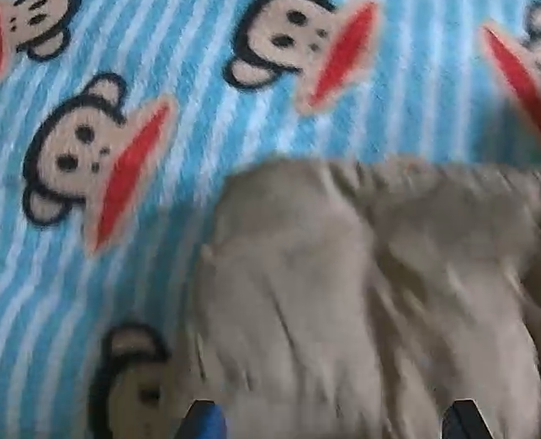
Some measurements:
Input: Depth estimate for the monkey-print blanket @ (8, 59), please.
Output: 25.6 cm
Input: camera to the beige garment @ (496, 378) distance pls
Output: 12.9 cm
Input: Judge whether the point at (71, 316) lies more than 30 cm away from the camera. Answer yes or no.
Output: no
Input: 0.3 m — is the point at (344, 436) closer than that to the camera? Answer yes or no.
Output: yes
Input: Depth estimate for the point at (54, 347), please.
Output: 20.0 cm
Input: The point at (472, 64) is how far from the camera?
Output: 23.0 cm
